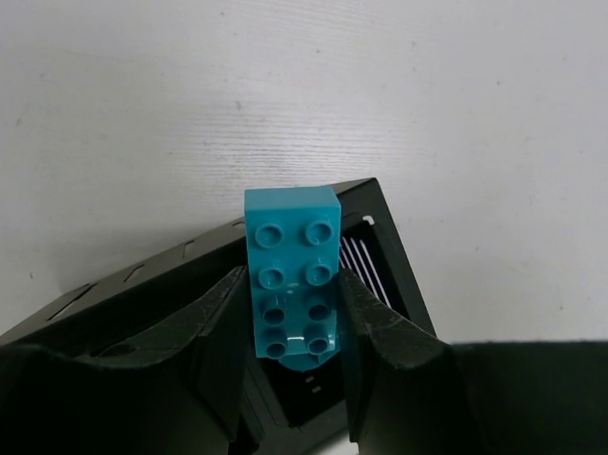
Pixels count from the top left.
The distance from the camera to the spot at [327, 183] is 31.5 cm.
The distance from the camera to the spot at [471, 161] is 35.2 cm.
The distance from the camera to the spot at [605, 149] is 39.6 cm.
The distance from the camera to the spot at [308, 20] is 30.5 cm.
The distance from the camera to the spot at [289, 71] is 30.3 cm.
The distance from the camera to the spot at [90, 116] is 26.6 cm.
